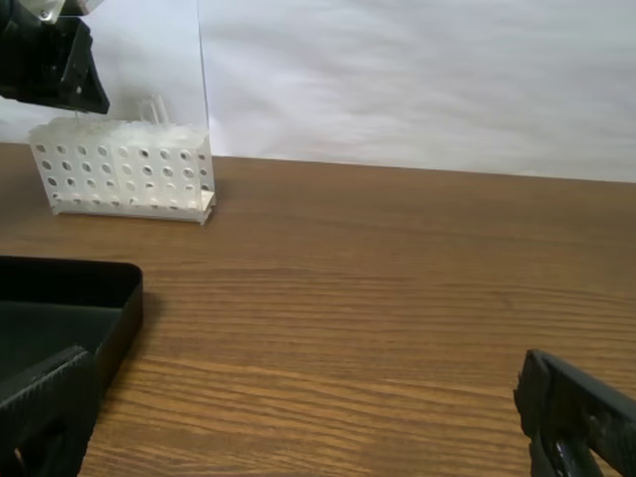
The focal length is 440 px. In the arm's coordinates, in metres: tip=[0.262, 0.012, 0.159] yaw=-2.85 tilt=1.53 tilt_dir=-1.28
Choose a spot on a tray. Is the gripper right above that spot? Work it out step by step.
Tray: at (4, 325)
Where the gripper would land: below the picture
Offset right in the picture ≈ -0.240 m
Offset up in the picture ≈ 0.187 m
Picture right, in the arm's axes = (cos(yaw), sin(yaw)) = (cos(-2.85), sin(-2.85)) = (-0.958, -0.287)
Picture up, in the arm's axes = (-sin(yaw), cos(yaw)) = (0.287, -0.958)
Move = offset right · picture right + offset up · picture up = -0.240 · (-0.958, -0.287) + 0.187 · (0.287, -0.958) = (0.284, -0.110) m
Goal = tip + move = (0.262, 0.012) + (0.284, -0.110) = (0.546, -0.098) m
Length of the move = √(0.284² + (-0.110)²) = 0.305 m
Lined up (within 0.02 m)? 0.305 ≥ 0.02, so no
